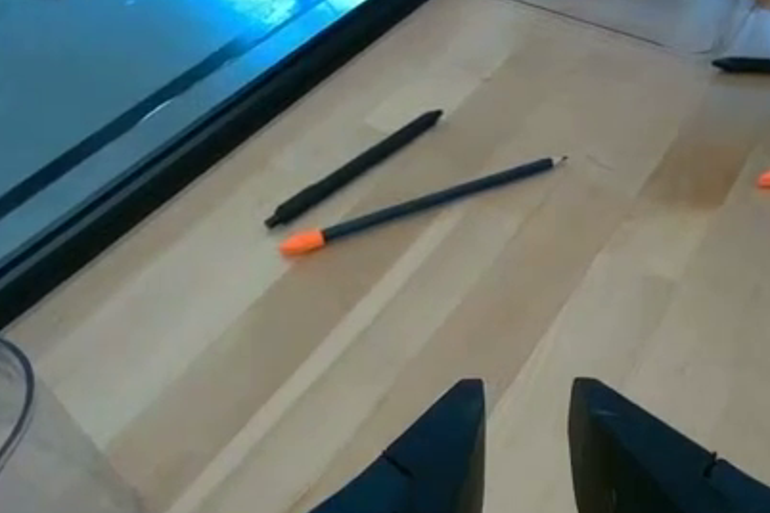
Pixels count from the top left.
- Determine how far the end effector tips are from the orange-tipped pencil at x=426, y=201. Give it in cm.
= 28.1
